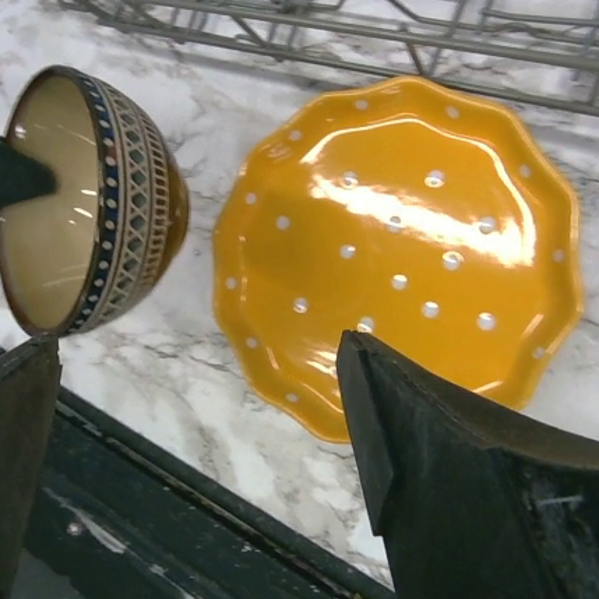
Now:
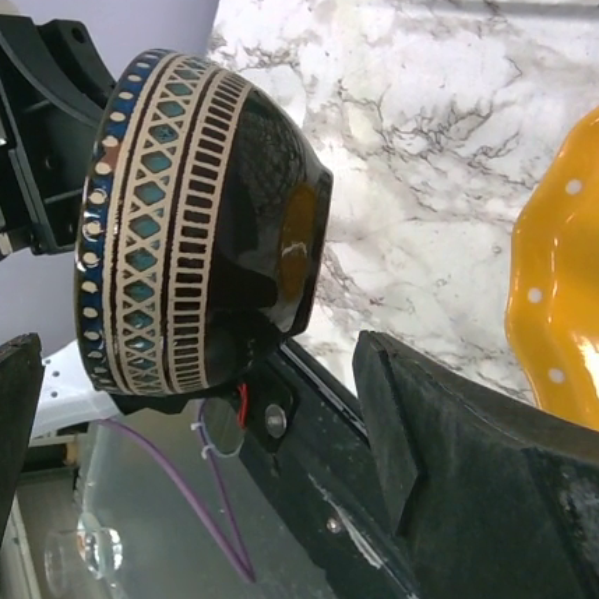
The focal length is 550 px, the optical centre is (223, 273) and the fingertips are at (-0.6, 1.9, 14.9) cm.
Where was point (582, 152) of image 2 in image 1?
[255, 173]
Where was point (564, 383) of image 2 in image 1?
[258, 347]
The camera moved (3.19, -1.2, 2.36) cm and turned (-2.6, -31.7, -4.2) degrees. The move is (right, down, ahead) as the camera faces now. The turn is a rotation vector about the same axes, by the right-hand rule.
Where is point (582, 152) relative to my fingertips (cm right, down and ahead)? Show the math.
Match in image 1: (255, 173)
Lens distortion: too large to triangulate
Depth: about 24.5 cm
Right of the camera: about 16.3 cm
Down from the camera: about -5.5 cm
From the fingertips = (right, down, depth) - fingertips = (16.3, -5.5, 24.5) - (-0.6, 1.9, 14.9) = (16.9, -7.4, 9.6) cm
Between the fingers? no
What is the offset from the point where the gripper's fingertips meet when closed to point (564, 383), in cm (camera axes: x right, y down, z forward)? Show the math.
Match in image 1: (258, 347)
Lens distortion: too large to triangulate
Depth: about 24.9 cm
Right of the camera: about 15.7 cm
Down from the camera: about 5.0 cm
From the fingertips = (right, down, depth) - fingertips = (15.7, 5.0, 24.9) - (-0.6, 1.9, 14.9) = (16.3, 3.1, 10.0) cm
Between the fingers? no
